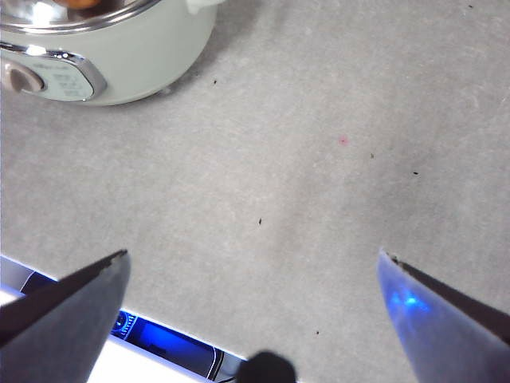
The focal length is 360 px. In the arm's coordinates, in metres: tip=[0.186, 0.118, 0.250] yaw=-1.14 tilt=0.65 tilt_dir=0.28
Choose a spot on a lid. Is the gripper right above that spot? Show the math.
Lid: at (34, 16)
Going straight down, the gripper lands at: (232, 277)
Offset right in the image: about -0.154 m
Offset up in the image: about 0.177 m
Image right, in the arm's axes = (cos(yaw), sin(yaw)) = (cos(-1.14), sin(-1.14)) = (0.418, -0.909)
Image up, in the arm's axes = (-sin(yaw), cos(yaw)) = (0.909, 0.418)
Move = offset right * image right + offset up * image up = -0.154 * (0.418, -0.909) + 0.177 * (0.909, 0.418) = (0.097, 0.214) m
Target = tip + move = (0.186, 0.118) + (0.097, 0.214) = (0.283, 0.332) m
Length of the move = sqrt(0.097^2 + 0.214^2) = 0.235 m
Lined up (within 0.02 m)? 0.235 >= 0.02, so no
